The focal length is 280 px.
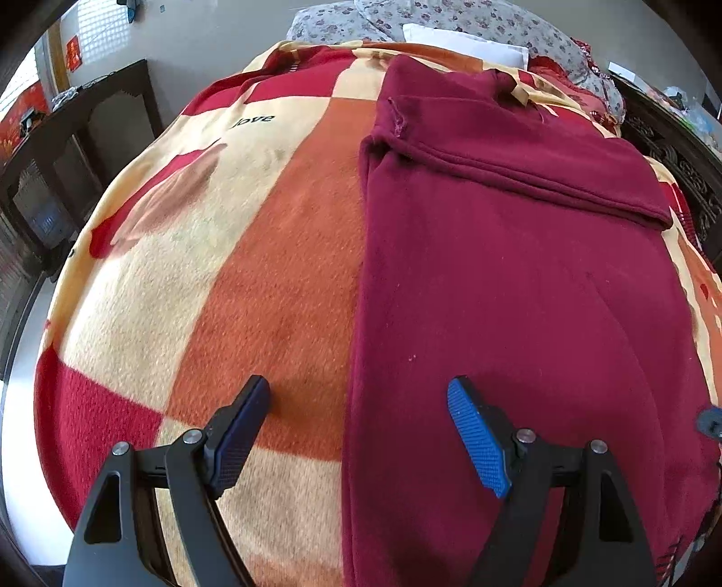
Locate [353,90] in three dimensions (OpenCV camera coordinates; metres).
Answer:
(-0.007, -0.252, 0.257)

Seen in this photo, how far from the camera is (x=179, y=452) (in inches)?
2.38

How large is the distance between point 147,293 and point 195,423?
82 millimetres

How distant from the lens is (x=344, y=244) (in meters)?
0.17

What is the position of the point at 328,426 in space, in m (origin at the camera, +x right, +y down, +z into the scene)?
(-0.014, 0.055, 0.115)

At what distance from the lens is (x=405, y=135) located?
0.20 meters

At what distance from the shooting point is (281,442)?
109 mm

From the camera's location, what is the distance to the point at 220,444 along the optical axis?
6.8 centimetres

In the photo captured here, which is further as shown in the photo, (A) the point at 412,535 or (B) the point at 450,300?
(B) the point at 450,300

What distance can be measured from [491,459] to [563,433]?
79 millimetres

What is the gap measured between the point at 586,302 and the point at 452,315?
0.354 feet

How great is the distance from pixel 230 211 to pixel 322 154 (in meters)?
0.09

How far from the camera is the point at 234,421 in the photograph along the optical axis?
0.262 ft

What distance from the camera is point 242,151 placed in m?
0.20

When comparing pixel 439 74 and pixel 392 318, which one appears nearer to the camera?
pixel 392 318

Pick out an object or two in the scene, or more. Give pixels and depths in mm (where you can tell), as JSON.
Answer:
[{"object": "dark carved cabinet", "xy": [677, 149]}, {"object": "maroon sweatshirt", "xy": [518, 270], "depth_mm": 154}, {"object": "dark wooden desk", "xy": [90, 118]}, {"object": "white pillow", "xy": [465, 43]}, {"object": "checked blanket", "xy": [189, 280], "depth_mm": 140}]

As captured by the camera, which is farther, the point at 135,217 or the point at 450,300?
the point at 135,217

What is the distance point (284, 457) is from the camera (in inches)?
4.18
